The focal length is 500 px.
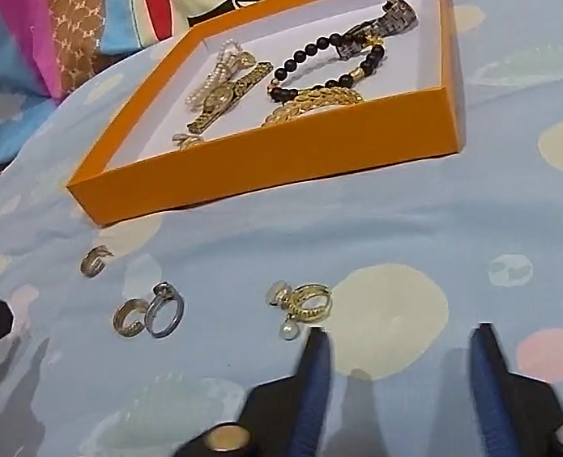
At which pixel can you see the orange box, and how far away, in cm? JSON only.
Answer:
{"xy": [267, 170], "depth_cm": 22.2}

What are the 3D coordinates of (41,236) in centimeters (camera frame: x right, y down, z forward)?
(-16.7, 0.6, 31.8)

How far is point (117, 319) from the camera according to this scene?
0.219 meters

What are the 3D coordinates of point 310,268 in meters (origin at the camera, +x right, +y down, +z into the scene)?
(0.011, 0.015, 0.186)

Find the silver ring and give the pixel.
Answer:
[164, 309]

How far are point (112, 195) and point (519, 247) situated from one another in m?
0.203

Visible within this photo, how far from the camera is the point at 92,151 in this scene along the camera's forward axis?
0.286 m

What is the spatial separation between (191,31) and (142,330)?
0.910 feet

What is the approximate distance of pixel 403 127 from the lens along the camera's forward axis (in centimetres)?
18.9

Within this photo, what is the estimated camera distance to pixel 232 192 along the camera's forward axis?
23.7 centimetres

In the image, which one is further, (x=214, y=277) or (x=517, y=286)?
(x=214, y=277)

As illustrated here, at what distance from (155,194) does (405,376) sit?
16.2 centimetres

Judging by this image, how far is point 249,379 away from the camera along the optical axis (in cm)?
16.3

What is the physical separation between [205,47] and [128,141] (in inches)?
5.28

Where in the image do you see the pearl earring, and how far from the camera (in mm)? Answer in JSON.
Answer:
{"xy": [301, 305], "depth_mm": 174}

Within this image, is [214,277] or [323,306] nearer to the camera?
[323,306]

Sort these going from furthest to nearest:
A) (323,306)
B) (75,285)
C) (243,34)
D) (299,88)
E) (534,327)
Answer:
(243,34), (299,88), (75,285), (323,306), (534,327)

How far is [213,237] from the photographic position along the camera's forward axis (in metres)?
0.226

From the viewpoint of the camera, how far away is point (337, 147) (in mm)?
204

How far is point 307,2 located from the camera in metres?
0.363
